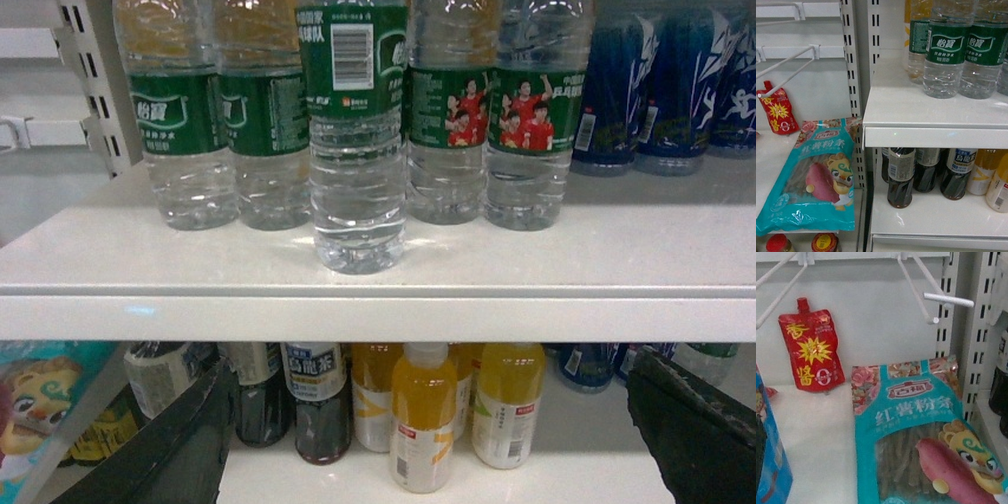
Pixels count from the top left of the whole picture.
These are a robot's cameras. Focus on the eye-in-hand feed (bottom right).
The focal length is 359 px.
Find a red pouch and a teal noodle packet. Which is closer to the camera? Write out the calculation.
Red pouch: pixel (811, 349), depth ≈ 64.3 cm
Teal noodle packet: pixel (938, 468), depth ≈ 44.5 cm
Compare the depths: 44.5 < 64.3
Closer: teal noodle packet
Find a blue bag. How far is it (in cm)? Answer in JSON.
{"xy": [773, 461], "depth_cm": 44.2}
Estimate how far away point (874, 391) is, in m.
0.634
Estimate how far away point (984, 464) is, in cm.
46.7
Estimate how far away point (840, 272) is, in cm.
59.2
